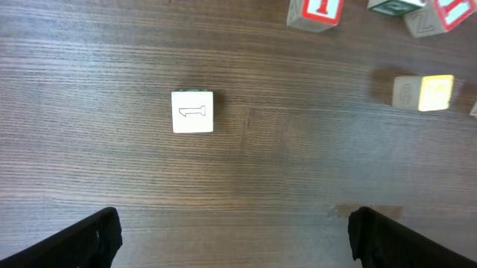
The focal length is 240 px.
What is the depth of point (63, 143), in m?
0.196
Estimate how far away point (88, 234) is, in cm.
7.5
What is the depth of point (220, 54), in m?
0.200
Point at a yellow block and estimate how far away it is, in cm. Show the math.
Location: (436, 88)
Endpoints: (434, 109), (438, 76)
Apparent size = √((438 − 434)² + (109 − 76)²) = 33 px
Actual size ≈ 2.8 cm
Depth = focal length × actual size ÷ apparent size = 240 × 2.8 ÷ 33 = 20.4 cm
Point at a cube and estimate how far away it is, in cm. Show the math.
Location: (421, 93)
Endpoints: (422, 77), (422, 111)
Apparent size = 111 − 77 = 34 px
Actual size ≈ 2.9 cm
Depth = focal length × actual size ÷ apparent size = 240 × 2.9 ÷ 34 = 20.5 cm
